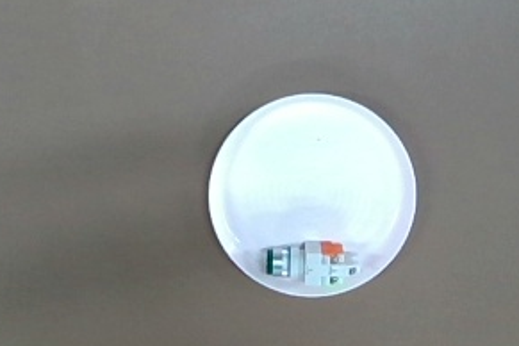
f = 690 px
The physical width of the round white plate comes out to 18.4 cm.
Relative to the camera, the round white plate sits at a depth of 62.5 cm.
